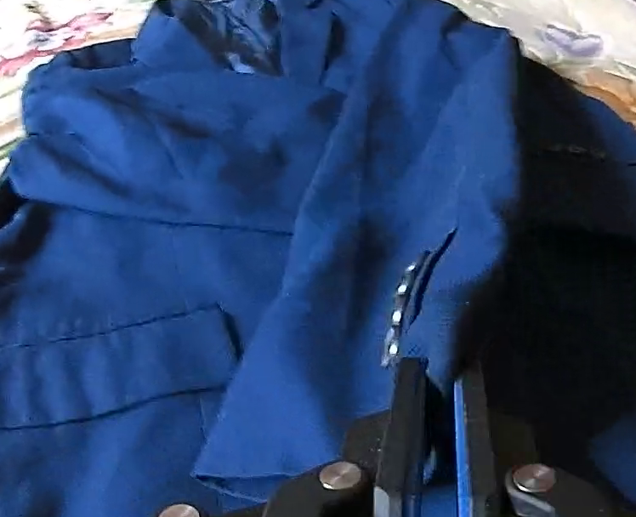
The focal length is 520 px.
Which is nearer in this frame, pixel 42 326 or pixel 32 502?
pixel 32 502

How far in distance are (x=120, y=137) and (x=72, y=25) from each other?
1.450ft

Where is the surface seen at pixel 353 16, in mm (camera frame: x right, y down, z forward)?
(26, -238, 480)

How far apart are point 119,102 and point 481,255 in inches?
11.43

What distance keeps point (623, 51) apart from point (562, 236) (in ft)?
1.251

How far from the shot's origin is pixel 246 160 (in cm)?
30.5

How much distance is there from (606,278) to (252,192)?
0.189m

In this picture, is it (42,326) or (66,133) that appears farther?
(66,133)

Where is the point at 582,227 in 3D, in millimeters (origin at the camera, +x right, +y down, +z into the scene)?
(129, -15, 234)

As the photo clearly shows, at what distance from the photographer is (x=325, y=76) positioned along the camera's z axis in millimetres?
410

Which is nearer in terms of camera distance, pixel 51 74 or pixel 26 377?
pixel 26 377

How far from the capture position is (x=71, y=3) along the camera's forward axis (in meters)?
0.706

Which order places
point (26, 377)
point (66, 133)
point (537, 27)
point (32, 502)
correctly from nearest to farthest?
point (32, 502)
point (26, 377)
point (66, 133)
point (537, 27)

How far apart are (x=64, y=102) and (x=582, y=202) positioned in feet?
1.188

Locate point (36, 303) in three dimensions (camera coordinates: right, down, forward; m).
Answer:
(-0.147, 0.022, 0.242)

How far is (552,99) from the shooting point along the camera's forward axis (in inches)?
13.73

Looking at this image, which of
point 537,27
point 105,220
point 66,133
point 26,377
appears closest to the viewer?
point 26,377

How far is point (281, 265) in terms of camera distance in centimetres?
25.6

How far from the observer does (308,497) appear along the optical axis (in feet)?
0.239

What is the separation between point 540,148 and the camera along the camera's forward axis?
11.73 inches

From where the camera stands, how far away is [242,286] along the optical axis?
0.812ft

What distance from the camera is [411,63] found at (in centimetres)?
36.3

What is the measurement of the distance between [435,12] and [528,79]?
120 millimetres
